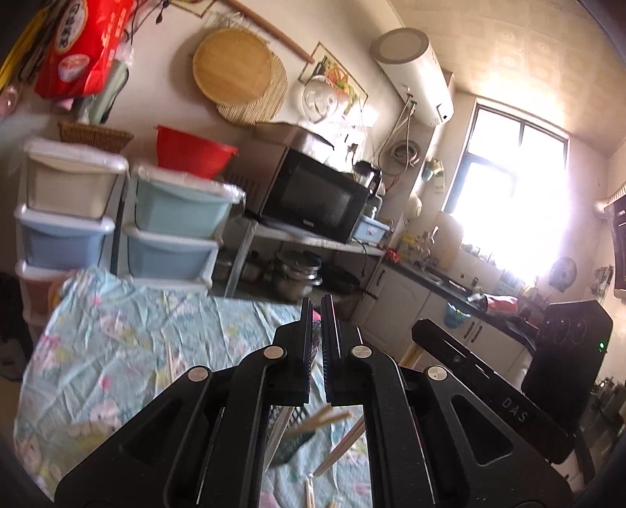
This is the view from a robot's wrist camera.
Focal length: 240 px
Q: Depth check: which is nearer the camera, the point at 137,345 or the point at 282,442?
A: the point at 282,442
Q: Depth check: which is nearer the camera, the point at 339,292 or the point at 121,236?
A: the point at 121,236
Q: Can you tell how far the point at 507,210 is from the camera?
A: 1.64 m
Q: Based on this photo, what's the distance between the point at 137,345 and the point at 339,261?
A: 1.63 m
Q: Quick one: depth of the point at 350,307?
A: 1.72 m
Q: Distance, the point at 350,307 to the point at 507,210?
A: 1.69 m
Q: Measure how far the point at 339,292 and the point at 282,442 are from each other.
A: 1.33 m
